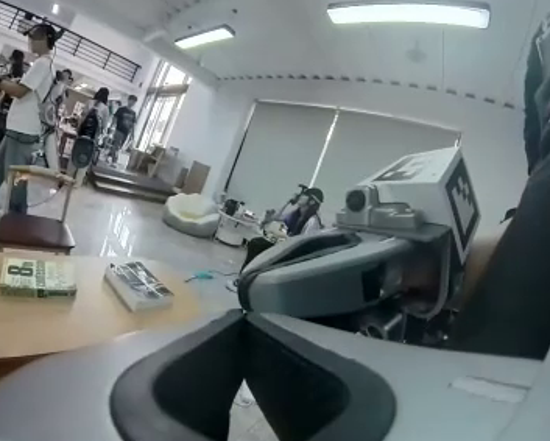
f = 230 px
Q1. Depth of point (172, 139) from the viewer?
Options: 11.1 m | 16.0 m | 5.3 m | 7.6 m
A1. 5.3 m

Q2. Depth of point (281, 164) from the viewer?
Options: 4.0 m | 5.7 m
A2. 4.0 m

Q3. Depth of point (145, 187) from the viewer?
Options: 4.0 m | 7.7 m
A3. 4.0 m

